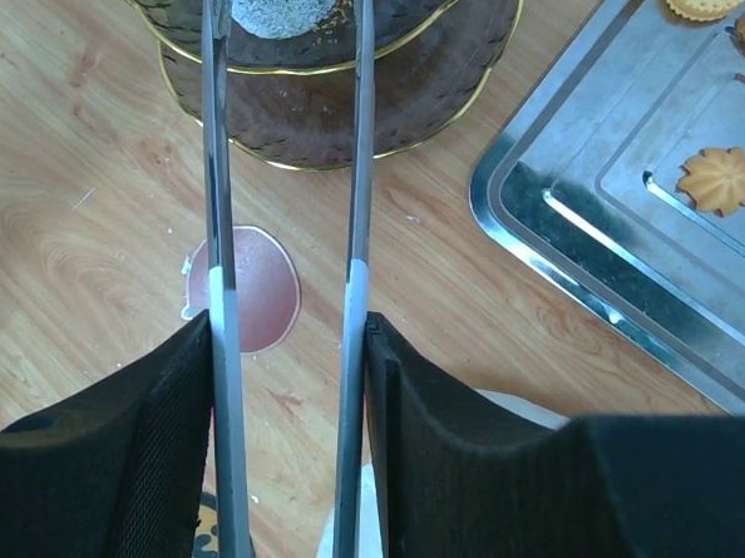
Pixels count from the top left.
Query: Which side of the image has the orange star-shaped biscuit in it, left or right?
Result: right
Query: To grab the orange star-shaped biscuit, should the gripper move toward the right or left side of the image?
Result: right
